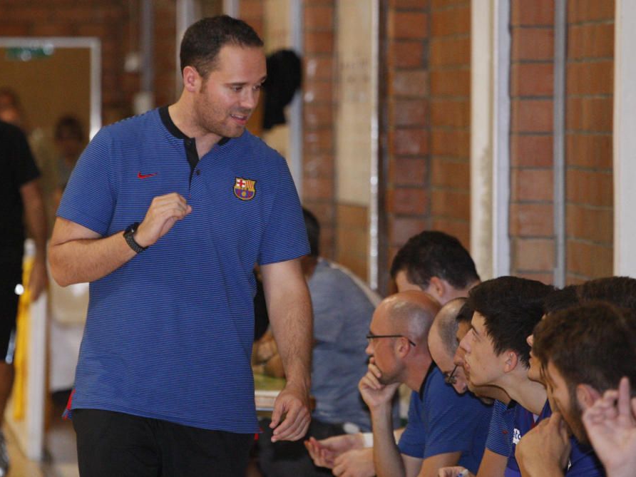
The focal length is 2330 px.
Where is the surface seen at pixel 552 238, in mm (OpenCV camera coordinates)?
(816, 0, 8121)

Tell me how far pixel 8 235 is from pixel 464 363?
5.60 m

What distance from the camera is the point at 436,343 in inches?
239

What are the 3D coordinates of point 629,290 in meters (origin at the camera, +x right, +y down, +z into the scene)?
(0.65, 0.11, 4.84)

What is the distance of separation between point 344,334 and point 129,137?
2.66 metres

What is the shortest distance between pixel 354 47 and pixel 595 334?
753 cm

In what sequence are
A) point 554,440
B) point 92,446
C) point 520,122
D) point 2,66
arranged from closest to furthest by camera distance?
point 554,440 → point 92,446 → point 520,122 → point 2,66

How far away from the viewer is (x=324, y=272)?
8.47 m

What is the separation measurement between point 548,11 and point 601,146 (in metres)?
0.81

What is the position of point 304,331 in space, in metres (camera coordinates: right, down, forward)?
(-0.03, 0.24, 6.03)

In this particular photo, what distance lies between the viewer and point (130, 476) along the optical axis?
5.56 meters

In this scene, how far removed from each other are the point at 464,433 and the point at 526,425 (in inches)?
28.0

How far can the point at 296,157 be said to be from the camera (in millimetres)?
13343

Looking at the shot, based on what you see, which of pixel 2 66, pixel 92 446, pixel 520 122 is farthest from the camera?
pixel 2 66

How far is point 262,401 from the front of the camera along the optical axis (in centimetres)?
741

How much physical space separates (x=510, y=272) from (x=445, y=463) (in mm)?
2447

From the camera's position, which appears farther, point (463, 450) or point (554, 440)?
point (463, 450)

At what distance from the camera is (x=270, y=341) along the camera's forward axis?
854cm

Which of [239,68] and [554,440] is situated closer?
[554,440]

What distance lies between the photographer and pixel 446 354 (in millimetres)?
6021

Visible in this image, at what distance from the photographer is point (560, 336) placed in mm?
4221

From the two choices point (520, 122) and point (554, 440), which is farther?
point (520, 122)

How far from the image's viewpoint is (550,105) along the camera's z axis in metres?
8.07
